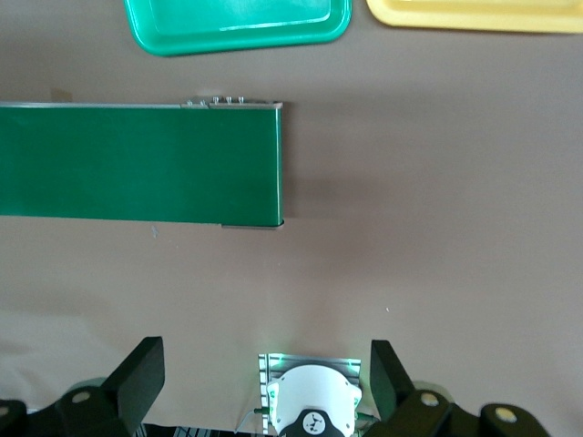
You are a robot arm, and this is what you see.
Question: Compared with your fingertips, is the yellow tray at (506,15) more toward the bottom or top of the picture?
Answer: The yellow tray at (506,15) is closer to the top edge than the fingertips.

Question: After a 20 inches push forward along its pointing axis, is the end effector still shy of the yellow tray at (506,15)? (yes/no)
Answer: no

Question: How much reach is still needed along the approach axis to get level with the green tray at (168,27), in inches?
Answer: 11.4 inches more.

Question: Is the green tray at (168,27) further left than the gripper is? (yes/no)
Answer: yes

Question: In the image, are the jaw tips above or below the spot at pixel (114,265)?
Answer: In the image, the jaw tips are below the spot at pixel (114,265).

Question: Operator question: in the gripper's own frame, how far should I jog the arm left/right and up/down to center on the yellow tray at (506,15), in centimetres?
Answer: The gripper should go 24.1 centimetres right and 25.2 centimetres up.

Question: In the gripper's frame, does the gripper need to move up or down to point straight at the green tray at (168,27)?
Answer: To aim directly at the green tray at (168,27), the end effector must shift, in its own frame, up.

